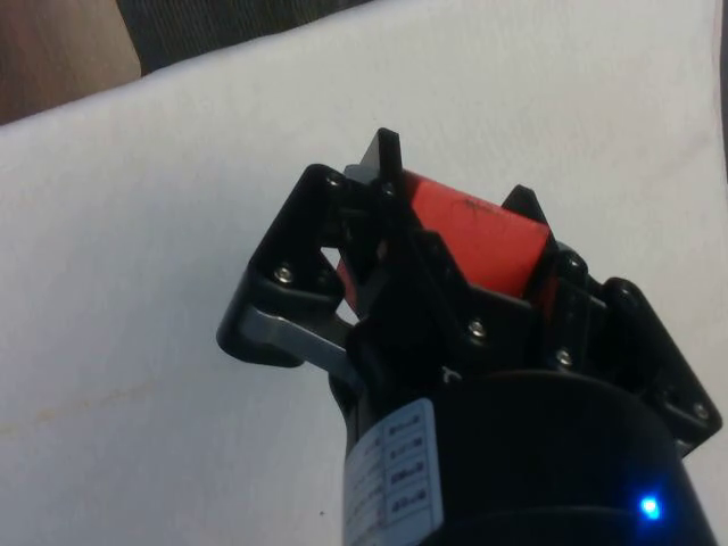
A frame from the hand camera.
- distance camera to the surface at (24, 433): 406 mm
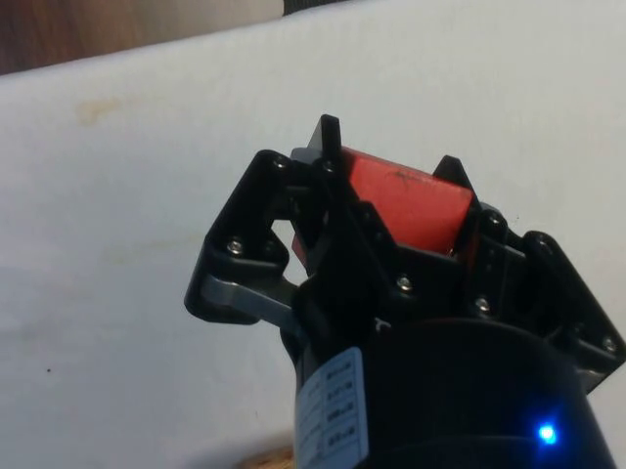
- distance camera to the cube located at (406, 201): 195 mm
